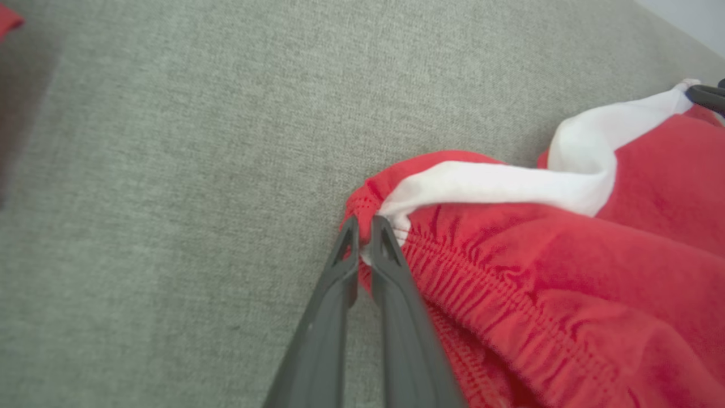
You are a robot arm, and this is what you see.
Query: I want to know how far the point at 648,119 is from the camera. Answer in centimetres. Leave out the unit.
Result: 12.7
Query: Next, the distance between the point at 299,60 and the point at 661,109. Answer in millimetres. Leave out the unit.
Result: 175
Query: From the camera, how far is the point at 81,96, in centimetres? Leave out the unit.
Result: 8.6
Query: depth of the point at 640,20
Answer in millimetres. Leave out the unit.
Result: 174
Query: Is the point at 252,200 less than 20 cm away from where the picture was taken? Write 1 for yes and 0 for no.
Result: 1
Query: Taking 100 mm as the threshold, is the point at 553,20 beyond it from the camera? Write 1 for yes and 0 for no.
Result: 1
